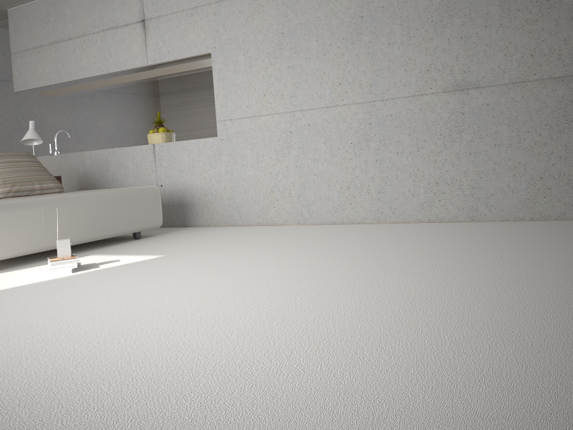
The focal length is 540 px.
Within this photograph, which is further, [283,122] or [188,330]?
[283,122]

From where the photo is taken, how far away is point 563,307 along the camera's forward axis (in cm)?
216

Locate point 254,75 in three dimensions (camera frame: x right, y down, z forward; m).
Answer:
(-0.35, -1.50, 5.75)

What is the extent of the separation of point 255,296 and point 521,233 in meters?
2.30

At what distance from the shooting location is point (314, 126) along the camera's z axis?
549 cm

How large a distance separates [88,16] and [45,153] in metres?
3.15

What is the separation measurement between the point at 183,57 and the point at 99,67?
134cm

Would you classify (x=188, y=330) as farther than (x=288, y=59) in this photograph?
No

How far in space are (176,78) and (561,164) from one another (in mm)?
8631

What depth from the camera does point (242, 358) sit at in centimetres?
189

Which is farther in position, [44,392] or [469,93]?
[469,93]

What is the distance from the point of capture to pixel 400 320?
85.1 inches

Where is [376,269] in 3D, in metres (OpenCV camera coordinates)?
(0.52, 0.31, 3.16)

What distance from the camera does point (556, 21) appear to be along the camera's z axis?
171 inches

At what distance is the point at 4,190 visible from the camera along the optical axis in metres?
5.47

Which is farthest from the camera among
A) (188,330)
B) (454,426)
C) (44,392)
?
(188,330)

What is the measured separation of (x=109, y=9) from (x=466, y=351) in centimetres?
634

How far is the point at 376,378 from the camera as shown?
1632 mm

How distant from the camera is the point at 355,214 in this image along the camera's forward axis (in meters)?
5.39

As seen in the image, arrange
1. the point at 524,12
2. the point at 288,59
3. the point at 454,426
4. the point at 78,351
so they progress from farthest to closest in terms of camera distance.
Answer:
1. the point at 288,59
2. the point at 524,12
3. the point at 78,351
4. the point at 454,426

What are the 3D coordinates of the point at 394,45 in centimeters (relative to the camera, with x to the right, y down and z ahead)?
(102, -160, 500)

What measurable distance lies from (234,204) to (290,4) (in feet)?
7.33

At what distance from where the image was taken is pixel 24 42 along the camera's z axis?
743cm
